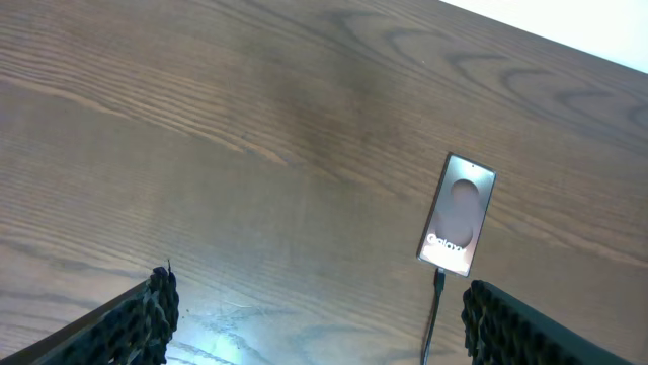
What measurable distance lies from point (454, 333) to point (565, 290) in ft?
0.61

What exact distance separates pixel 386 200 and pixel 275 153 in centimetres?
16.9

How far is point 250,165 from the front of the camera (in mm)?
451

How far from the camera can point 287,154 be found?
0.46 m

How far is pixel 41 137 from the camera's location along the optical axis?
1.384ft

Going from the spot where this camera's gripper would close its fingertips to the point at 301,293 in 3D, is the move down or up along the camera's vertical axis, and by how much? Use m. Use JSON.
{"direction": "down", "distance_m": 0.110}

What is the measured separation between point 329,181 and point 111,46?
36.2 cm

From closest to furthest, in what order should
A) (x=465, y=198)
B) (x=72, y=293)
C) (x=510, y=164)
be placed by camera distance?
(x=72, y=293)
(x=465, y=198)
(x=510, y=164)

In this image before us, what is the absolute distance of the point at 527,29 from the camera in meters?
0.56

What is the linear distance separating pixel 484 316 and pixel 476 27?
582mm

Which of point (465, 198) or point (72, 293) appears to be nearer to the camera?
point (72, 293)

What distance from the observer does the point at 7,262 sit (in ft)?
1.28

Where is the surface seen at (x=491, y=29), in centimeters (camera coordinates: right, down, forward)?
(28.0, -25.9, 55.3)

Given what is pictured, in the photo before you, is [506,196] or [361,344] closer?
[361,344]

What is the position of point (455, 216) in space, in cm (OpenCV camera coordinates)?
(18.3, 4.8, 46.8)

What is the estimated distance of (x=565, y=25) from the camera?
53.2 centimetres

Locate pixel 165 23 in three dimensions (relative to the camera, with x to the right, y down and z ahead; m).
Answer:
(-0.235, -0.232, 0.476)

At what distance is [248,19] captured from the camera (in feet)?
1.63

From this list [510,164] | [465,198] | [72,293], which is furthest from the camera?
[510,164]

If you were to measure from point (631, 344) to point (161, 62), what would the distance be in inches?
31.05

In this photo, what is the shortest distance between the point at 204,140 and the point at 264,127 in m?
0.08

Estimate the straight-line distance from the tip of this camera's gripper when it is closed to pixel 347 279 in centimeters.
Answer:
35.8

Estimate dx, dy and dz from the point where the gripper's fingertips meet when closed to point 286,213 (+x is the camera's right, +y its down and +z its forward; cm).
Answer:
(-5.4, 0.7, 35.0)

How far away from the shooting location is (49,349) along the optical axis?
5.9 centimetres

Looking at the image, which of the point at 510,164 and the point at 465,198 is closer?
the point at 465,198

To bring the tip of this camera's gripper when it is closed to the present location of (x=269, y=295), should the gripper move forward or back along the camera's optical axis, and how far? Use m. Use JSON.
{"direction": "forward", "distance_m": 0.326}

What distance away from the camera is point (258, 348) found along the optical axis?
407mm
